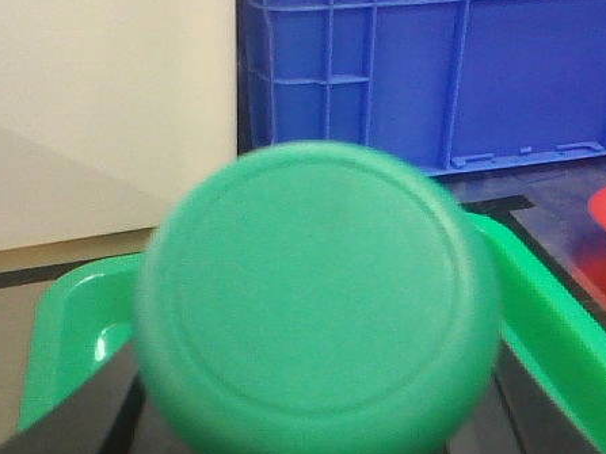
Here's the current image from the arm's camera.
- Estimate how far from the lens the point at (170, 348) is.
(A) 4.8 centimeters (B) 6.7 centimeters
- B
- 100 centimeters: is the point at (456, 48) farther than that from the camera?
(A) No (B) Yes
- A
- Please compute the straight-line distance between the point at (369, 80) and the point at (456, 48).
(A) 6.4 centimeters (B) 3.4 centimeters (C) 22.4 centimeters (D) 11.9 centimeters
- A
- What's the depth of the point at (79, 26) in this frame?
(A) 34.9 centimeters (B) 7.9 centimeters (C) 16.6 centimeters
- A
